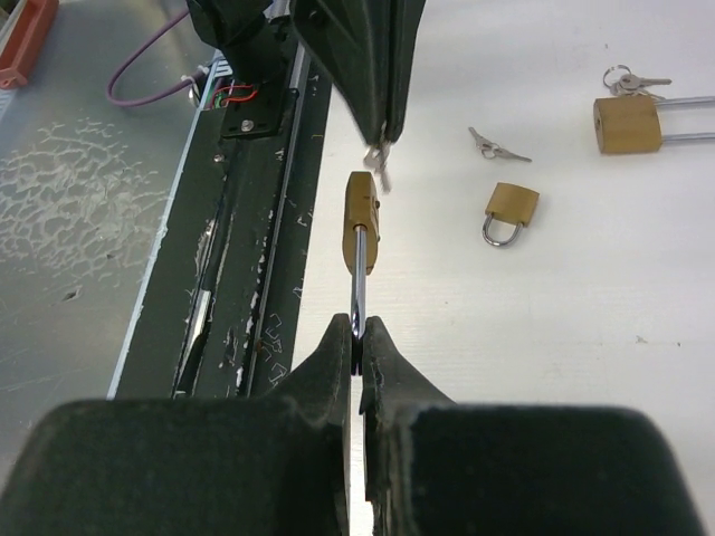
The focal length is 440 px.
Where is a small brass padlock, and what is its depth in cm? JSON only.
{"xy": [512, 203], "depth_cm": 36.8}
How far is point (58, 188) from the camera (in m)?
0.532
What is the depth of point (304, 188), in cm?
45.8
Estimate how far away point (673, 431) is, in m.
0.285
